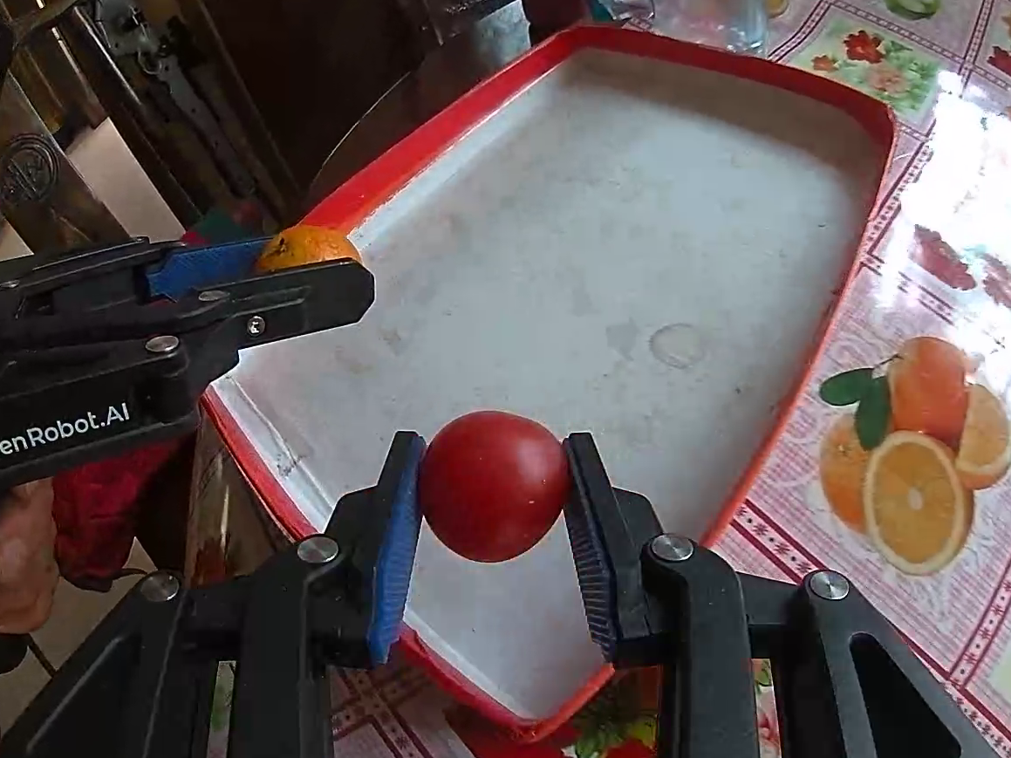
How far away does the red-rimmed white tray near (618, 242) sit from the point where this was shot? 218 mm
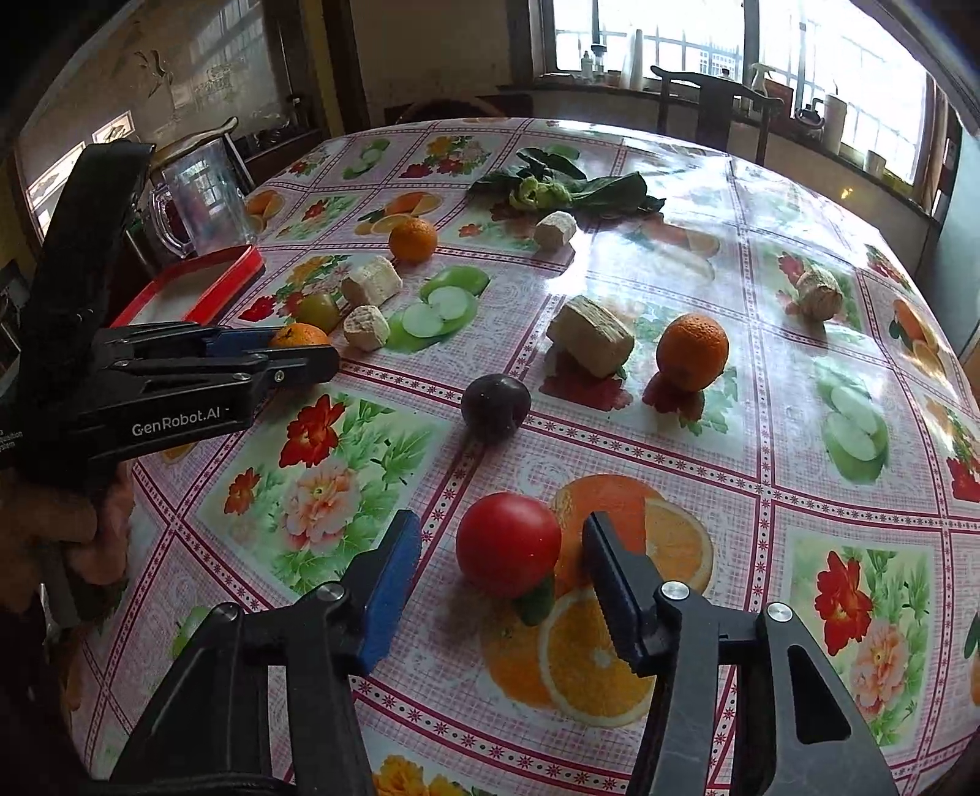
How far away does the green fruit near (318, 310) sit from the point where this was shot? 193 mm
